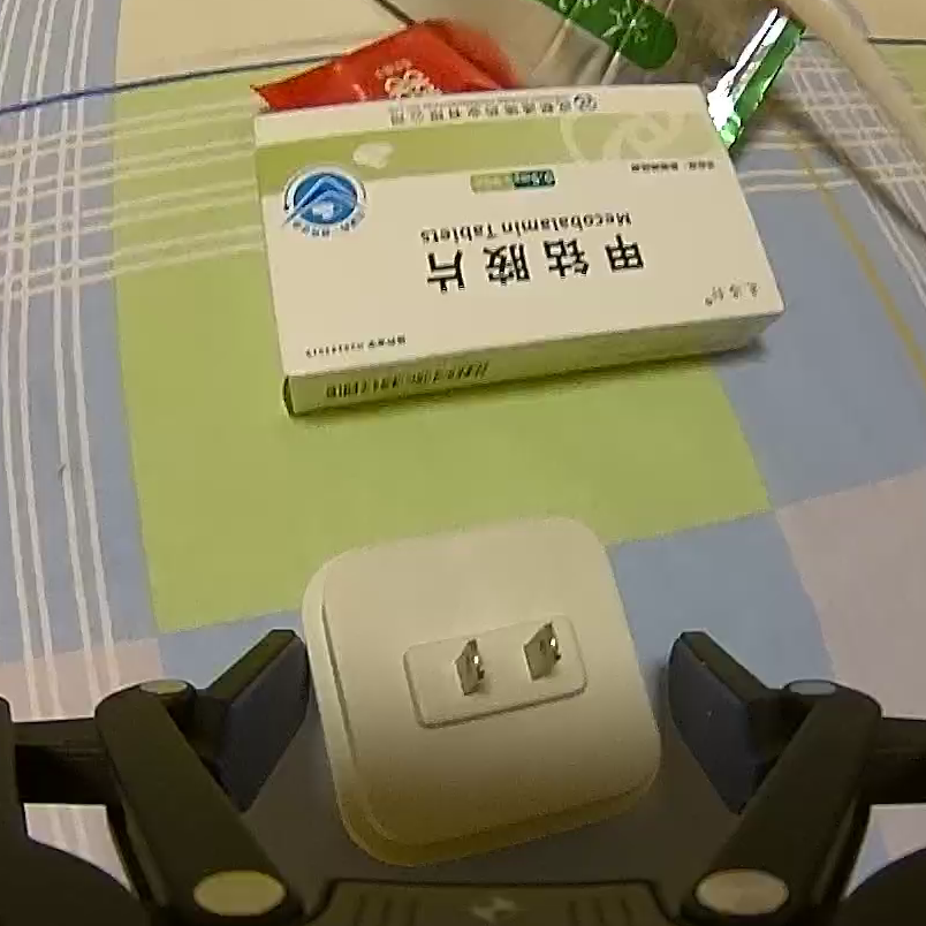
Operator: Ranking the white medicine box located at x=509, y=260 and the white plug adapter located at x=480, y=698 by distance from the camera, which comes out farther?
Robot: The white medicine box.
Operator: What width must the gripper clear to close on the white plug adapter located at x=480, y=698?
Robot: Approximately 0.055 metres.
